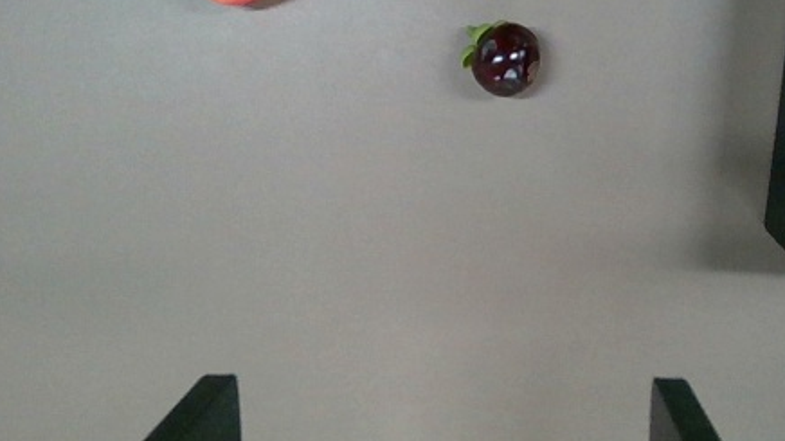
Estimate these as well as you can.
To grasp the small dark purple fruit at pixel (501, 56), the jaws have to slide right.
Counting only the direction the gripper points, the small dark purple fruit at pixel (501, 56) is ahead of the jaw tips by 41 centimeters.
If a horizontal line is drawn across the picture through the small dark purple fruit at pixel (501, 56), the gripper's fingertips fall below it.
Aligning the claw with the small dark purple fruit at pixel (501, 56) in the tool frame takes 2 centimeters to the right and 10 centimeters up.
